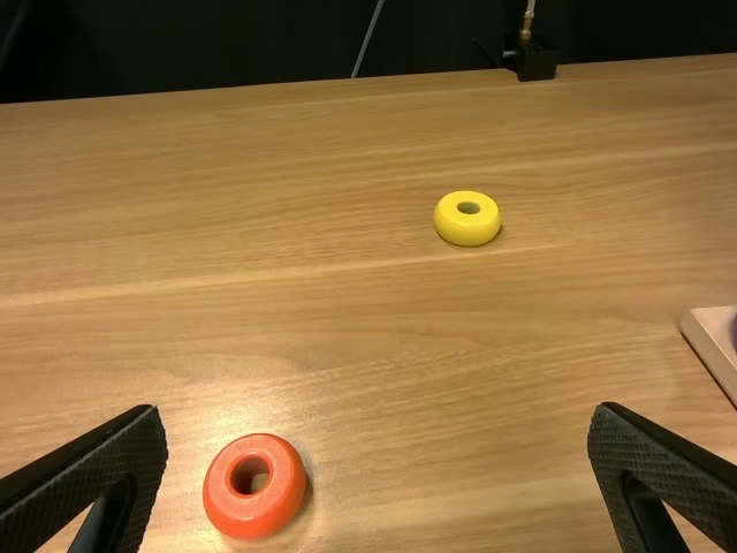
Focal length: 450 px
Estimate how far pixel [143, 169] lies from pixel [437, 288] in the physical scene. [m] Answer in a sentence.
Measured point to point, pixel [437, 288] and pixel [143, 169] are 0.303 meters apart.
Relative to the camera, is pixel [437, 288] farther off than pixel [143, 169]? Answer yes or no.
No.
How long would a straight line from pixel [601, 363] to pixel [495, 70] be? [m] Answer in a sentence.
Measured in 3D, the distance from pixel [601, 363] to pixel [495, 70] is 0.454 meters.
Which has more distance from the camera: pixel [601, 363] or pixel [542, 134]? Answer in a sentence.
Looking at pixel [542, 134] and pixel [601, 363], the one further back is pixel [542, 134].
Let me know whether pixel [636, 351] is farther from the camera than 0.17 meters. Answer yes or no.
Yes.
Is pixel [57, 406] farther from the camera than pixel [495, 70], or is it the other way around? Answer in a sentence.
Looking at pixel [57, 406] and pixel [495, 70], the one further back is pixel [495, 70].
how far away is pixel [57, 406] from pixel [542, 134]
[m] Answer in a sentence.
Pixel [542, 134] and pixel [57, 406] sit about 0.450 meters from each other.
